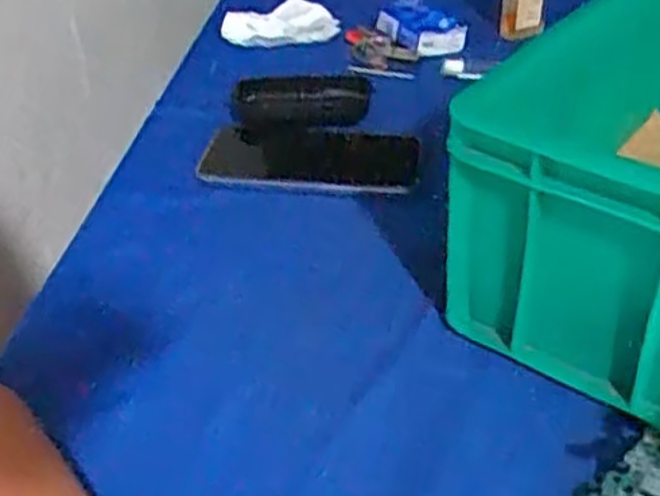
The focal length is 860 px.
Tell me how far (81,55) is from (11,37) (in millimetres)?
90

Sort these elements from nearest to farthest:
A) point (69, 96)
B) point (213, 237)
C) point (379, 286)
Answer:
point (379, 286) < point (213, 237) < point (69, 96)

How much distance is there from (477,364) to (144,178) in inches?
11.27

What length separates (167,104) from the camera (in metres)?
0.672

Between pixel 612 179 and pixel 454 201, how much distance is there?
94 millimetres

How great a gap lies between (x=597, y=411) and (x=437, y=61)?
0.385 meters

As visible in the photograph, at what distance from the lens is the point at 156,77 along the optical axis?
1.173 metres

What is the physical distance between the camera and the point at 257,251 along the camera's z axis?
0.576 metres

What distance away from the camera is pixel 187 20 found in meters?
1.176

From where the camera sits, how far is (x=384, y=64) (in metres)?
0.733

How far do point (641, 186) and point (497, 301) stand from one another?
0.127 m

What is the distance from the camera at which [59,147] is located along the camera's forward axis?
1109 mm

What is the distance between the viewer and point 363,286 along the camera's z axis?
53.6 cm

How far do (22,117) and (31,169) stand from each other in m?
0.067

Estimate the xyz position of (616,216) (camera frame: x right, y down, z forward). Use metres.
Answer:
(0.127, -0.014, 0.384)

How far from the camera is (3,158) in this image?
1.091 metres

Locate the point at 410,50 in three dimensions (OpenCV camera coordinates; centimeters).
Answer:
(6.8, -16.8, 72.8)

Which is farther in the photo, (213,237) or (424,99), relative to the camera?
(424,99)

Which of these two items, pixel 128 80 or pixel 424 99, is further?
pixel 128 80

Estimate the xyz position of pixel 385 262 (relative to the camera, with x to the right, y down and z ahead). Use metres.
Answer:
(0.035, 0.009, 0.546)

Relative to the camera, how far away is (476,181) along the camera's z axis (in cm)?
42.8

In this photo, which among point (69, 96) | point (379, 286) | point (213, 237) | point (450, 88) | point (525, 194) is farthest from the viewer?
point (69, 96)

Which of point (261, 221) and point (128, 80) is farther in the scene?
point (128, 80)
